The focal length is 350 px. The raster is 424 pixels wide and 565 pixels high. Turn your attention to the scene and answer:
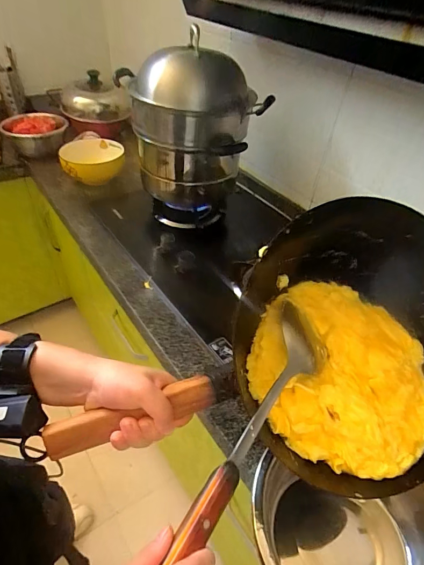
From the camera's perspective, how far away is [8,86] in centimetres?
147.1

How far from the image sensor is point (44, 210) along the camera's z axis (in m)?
1.39

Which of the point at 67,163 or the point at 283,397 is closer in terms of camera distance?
the point at 283,397

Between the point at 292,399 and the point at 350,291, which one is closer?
the point at 292,399

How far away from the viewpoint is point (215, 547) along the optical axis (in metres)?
0.85

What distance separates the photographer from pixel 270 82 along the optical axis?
2.988 feet

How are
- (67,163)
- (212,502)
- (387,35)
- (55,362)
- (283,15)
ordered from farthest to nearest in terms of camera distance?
(67,163), (283,15), (387,35), (55,362), (212,502)

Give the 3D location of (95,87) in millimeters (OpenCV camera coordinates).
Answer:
(-435, -714, 1351)

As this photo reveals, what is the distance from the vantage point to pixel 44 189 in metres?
1.18

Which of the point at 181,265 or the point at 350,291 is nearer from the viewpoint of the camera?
the point at 350,291

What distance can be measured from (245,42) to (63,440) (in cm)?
91.9

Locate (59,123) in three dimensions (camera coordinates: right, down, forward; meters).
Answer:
(-0.562, -0.575, 1.314)

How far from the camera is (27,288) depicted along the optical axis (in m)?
1.52

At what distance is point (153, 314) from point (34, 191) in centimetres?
91.0

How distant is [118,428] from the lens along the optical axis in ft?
0.98

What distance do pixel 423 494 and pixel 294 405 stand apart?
0.727 feet

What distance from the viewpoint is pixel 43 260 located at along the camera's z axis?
150.2 centimetres

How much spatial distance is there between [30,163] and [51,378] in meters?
1.13

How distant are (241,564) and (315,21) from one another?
3.892 ft

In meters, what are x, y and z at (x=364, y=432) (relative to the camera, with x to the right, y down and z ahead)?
(0.170, 0.170, 0.381)

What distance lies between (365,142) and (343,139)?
56 millimetres

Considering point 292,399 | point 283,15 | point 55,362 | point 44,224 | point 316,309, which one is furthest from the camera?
point 44,224

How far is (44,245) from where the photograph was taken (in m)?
1.47
